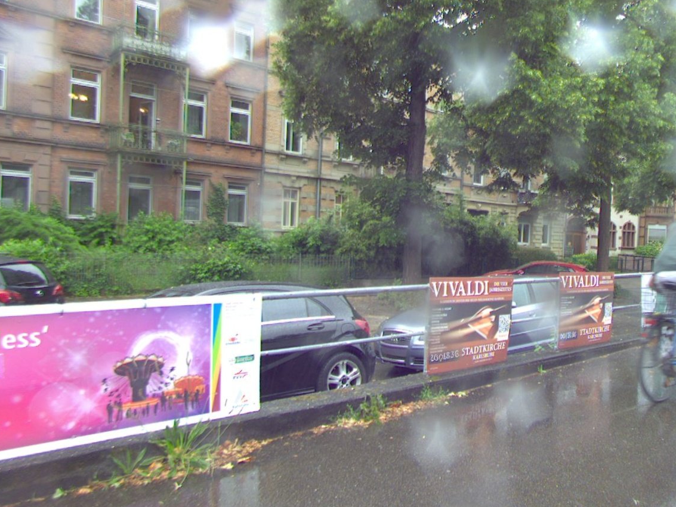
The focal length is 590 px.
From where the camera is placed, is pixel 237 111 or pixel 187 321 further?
pixel 237 111

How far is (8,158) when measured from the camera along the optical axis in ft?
73.7

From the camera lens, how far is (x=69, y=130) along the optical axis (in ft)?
77.3

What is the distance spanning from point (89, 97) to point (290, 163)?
373 inches

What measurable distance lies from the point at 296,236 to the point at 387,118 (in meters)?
9.09

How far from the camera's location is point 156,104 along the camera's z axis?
83.0 feet

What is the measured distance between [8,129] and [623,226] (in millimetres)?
42937

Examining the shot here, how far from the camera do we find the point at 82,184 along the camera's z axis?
24736mm

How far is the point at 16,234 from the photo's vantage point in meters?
17.3

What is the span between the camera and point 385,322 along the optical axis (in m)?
8.90

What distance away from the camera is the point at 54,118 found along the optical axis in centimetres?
2314

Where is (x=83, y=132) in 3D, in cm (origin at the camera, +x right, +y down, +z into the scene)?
(-953, -444, 2384)

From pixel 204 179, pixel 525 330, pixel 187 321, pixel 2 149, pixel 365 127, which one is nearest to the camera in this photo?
pixel 187 321

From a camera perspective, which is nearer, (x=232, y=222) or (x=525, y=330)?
(x=525, y=330)

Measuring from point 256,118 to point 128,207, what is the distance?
6.71 meters

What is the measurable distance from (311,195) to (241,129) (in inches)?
180

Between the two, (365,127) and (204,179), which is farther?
(204,179)

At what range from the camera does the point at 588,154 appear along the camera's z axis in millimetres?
15624

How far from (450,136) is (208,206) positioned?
35.7 ft

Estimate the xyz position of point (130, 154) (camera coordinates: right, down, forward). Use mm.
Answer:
(-7783, -3619, 23693)

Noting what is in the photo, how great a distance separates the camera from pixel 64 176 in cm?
2353

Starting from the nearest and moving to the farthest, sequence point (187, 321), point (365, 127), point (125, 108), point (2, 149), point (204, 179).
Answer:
point (187, 321)
point (365, 127)
point (2, 149)
point (125, 108)
point (204, 179)

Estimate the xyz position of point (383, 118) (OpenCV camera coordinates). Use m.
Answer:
(1.30, -3.65, 16.54)
